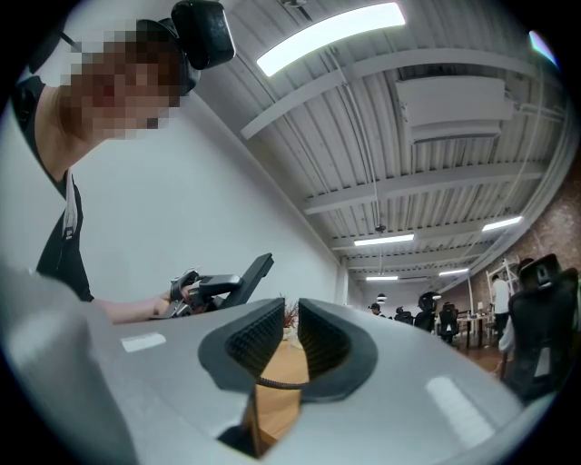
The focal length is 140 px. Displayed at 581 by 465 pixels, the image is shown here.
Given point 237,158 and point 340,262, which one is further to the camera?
point 340,262

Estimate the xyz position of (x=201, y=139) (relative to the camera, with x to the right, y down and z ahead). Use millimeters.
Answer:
(-1063, -1078, 1263)

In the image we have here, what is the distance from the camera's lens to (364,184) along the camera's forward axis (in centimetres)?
218.9

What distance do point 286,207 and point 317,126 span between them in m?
1.427

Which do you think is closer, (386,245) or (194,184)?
(194,184)

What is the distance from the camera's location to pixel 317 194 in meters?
2.747

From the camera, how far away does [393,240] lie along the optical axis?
2397 millimetres

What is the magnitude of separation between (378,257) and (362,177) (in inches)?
139.15

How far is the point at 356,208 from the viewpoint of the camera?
2794 mm

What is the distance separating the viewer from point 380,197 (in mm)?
2015

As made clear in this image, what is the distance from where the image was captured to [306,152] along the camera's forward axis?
198.2cm

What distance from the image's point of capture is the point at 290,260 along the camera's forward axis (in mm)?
2464

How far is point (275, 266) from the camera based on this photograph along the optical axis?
211.4 cm

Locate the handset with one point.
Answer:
(251, 271)

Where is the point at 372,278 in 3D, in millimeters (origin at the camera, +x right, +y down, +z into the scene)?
(3116, 1821, 4670)

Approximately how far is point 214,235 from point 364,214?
297.0cm

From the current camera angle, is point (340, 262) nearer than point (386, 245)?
No

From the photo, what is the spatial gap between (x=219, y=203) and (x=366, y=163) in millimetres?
2185
